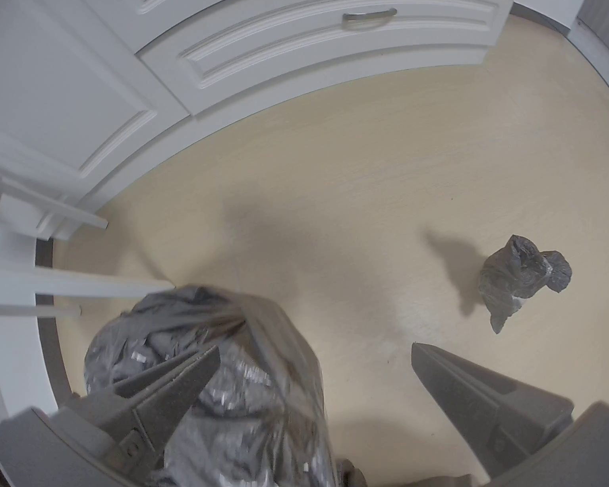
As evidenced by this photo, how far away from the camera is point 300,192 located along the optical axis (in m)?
0.381

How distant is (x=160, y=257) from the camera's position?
1.369 feet

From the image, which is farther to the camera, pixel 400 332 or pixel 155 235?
pixel 155 235

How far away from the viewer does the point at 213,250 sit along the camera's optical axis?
1.290 feet

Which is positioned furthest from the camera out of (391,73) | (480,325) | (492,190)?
(391,73)

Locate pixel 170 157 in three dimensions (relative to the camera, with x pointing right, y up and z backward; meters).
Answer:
(-0.358, 0.228, -0.468)

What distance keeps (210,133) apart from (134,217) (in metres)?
0.301

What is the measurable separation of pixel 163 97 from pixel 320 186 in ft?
1.191

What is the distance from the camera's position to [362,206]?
354 millimetres

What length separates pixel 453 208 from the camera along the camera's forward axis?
32.1 centimetres

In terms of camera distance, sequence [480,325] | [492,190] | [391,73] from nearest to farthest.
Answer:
[480,325]
[492,190]
[391,73]

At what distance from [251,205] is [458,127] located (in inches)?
18.68

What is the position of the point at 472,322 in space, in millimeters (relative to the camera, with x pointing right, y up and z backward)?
(292, -137, -281)

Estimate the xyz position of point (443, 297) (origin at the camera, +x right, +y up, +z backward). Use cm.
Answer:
(23.6, -9.1, -30.0)

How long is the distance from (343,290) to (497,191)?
0.371m

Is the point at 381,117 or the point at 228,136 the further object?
the point at 228,136

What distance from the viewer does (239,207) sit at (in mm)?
399

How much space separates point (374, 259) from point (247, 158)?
331 mm

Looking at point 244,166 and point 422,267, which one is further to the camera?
point 244,166

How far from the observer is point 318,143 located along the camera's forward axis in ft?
1.292

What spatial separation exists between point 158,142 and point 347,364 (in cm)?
62.4

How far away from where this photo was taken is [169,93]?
302mm

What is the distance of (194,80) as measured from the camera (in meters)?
0.297
